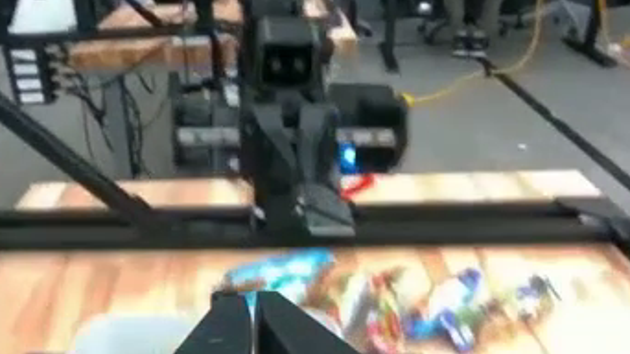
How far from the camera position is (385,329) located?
0.53 meters

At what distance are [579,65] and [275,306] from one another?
4.48m

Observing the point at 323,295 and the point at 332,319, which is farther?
the point at 323,295

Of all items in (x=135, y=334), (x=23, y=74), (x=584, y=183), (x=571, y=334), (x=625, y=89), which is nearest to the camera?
(x=135, y=334)

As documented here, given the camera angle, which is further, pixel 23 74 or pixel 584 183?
pixel 23 74

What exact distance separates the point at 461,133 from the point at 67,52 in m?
2.08

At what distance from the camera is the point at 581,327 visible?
1.893ft

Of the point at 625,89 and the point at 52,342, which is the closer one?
the point at 52,342

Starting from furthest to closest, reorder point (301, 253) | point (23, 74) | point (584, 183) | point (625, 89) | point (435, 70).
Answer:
point (435, 70) > point (625, 89) > point (23, 74) > point (584, 183) > point (301, 253)

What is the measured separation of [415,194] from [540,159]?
2.25 metres

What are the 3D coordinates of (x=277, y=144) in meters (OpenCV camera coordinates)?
(-0.031, -0.025, 0.473)

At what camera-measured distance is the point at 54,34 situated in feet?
5.47

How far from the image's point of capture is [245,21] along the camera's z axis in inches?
20.49

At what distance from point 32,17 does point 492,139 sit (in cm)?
216.1

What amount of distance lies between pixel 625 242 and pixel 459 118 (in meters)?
2.72

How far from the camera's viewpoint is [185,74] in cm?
159.1

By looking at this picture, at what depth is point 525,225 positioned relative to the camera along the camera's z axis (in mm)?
713

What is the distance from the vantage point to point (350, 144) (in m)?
0.51

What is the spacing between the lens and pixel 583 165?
9.246 ft

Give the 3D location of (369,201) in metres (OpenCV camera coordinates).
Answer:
(0.063, 0.031, 0.761)

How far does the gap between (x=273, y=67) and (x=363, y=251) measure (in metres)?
0.27

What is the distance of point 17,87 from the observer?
1.70m

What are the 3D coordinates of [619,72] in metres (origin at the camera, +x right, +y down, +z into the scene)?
(1.807, -0.615, 4.052)
